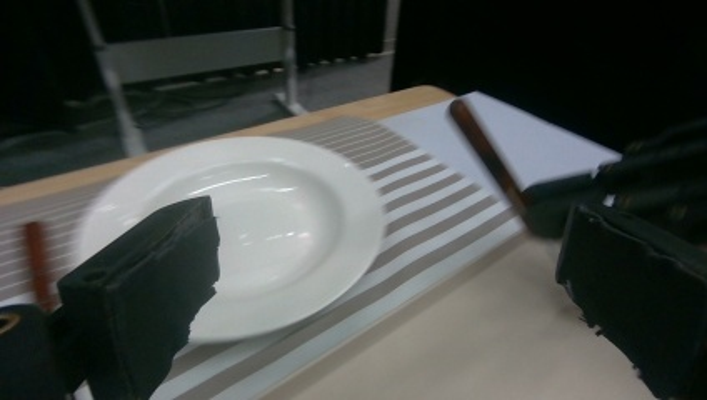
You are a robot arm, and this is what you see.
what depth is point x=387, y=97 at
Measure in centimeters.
59.1 cm
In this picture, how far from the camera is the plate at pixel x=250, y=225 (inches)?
11.7 in
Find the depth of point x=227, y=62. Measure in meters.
1.629 m
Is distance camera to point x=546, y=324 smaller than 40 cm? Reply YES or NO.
YES
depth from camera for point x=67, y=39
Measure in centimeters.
147.7 cm
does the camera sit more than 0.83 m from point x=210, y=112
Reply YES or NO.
YES
